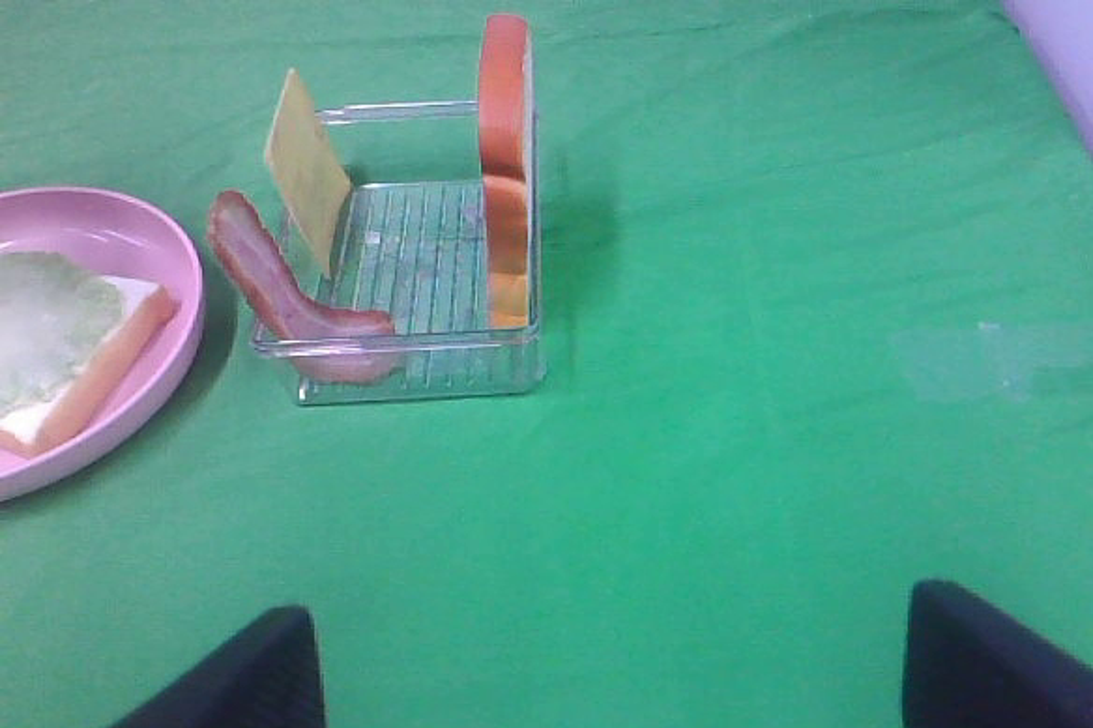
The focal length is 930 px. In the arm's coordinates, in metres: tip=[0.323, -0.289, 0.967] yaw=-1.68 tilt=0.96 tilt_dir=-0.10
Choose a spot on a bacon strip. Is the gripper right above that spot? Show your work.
Bacon strip: at (244, 244)
Where the gripper would land: below the picture
Gap right in the picture ≈ -0.157 m
Gap up in the picture ≈ 0.263 m
Picture right, in the arm's axes = (cos(yaw), sin(yaw)) = (cos(-1.68), sin(-1.68)) = (-0.109, -0.994)
Picture up, in the arm's axes = (-sin(yaw), cos(yaw)) = (0.994, -0.109)
Move = gap right · picture right + gap up · picture up = -0.157 · (-0.109, -0.994) + 0.263 · (0.994, -0.109) = (0.279, 0.127) m
Goal = tip + move = (0.323, -0.289) + (0.279, 0.127) = (0.602, -0.162) m
Distance to move = √(0.279² + 0.127²) = 0.307 m
Lined up (within 0.02 m)? 0.307 ≥ 0.02, so no
